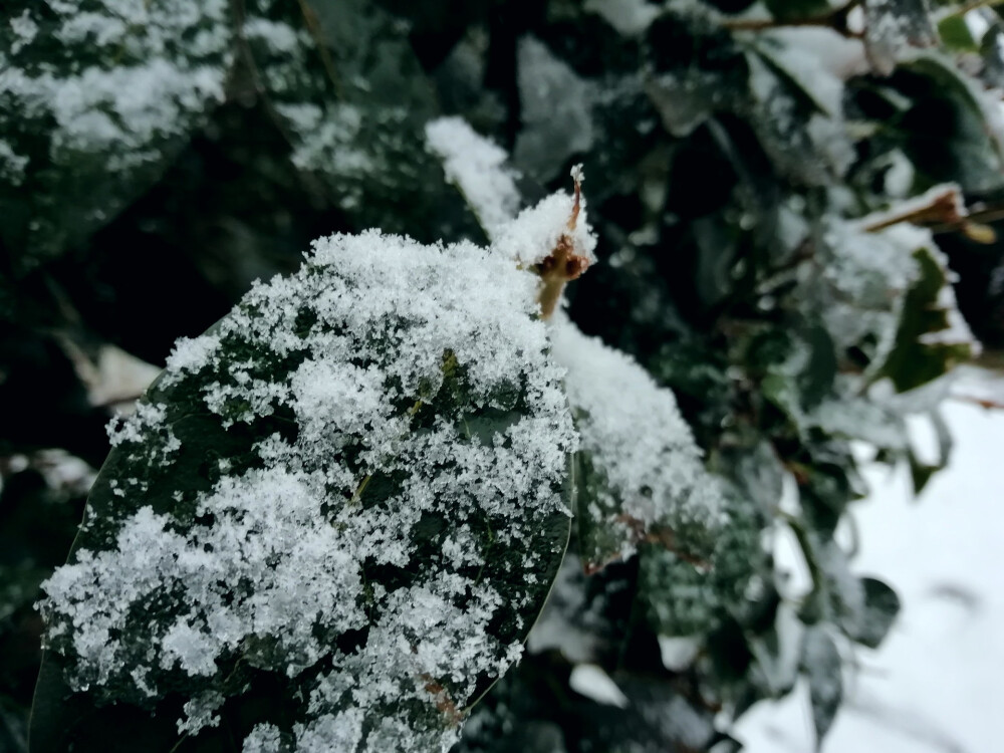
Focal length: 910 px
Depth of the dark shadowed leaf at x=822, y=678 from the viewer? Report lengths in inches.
~8.6 in.
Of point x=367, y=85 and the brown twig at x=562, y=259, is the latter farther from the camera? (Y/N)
N.
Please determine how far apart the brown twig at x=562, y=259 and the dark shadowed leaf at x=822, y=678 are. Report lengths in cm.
~15.0 cm.
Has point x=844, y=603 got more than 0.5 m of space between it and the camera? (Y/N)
N.
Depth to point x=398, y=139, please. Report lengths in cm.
~15.0 cm.
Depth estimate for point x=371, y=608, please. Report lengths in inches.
~4.0 in.
